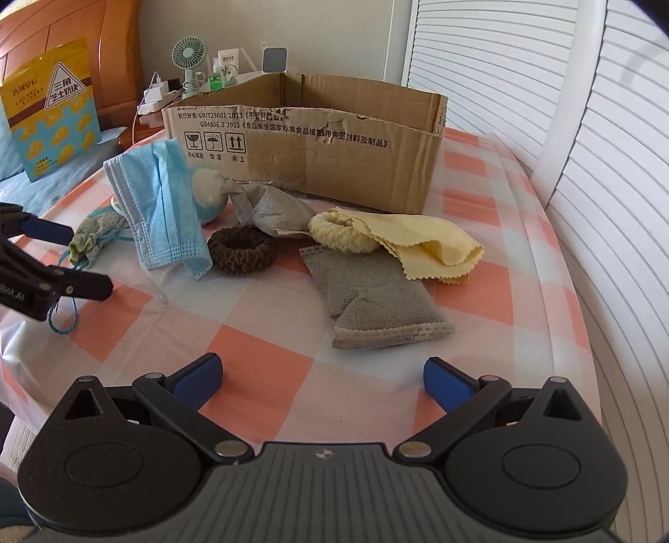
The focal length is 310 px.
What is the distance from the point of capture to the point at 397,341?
154 mm

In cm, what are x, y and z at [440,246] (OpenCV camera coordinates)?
(7.4, -2.5, 18.6)

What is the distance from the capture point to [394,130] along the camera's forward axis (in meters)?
0.193

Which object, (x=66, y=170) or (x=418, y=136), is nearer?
(x=418, y=136)

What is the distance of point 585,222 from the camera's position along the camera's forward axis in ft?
0.876

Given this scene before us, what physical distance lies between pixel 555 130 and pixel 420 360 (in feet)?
1.232

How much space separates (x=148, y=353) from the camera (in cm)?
15.1

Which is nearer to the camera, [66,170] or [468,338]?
[468,338]

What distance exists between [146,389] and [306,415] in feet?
0.259

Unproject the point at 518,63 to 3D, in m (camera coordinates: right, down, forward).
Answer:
(0.336, -0.385, 0.350)

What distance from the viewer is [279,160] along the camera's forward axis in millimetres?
241

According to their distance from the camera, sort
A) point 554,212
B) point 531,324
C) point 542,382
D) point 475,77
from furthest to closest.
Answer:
point 475,77, point 554,212, point 531,324, point 542,382

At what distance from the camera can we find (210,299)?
18.0 cm

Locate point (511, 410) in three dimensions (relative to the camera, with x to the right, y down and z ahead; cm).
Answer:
(5.6, 3.7, 7.5)

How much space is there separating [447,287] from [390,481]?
0.162 meters

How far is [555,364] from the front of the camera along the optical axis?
148mm

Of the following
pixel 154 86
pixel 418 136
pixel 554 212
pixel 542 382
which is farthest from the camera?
pixel 154 86

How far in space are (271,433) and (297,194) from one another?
197mm

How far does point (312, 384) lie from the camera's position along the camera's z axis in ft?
0.479

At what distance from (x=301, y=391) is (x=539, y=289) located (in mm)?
184

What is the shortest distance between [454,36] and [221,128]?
2.232ft

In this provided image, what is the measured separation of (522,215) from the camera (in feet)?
0.863

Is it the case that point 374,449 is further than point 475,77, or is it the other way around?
point 475,77
